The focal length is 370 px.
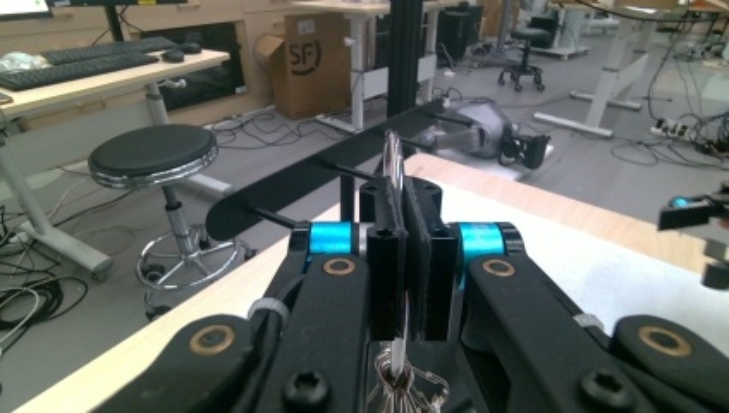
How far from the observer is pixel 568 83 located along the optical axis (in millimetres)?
3272

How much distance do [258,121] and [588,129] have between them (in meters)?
2.18

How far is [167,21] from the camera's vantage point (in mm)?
2096

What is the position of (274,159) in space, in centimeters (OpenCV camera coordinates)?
(-50.9, -26.6, 209.9)

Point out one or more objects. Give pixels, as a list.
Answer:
- metal key ring [392,169]
- black hanger bar [318,181]

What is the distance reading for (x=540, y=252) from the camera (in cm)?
45.4

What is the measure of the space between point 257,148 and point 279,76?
2.036ft

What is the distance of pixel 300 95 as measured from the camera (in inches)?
99.35

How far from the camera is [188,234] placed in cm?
118.9

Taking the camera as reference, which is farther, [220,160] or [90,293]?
[220,160]

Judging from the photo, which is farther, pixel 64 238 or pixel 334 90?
pixel 334 90

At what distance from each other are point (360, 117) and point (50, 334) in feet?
5.72

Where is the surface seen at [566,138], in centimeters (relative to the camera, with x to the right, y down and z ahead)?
(127.2, -43.0, 234.3)

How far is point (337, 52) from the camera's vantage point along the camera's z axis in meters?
2.51

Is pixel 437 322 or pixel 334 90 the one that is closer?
pixel 437 322

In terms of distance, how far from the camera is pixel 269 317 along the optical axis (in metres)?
0.07

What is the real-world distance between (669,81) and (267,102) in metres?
3.20

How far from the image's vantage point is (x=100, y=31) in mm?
1919
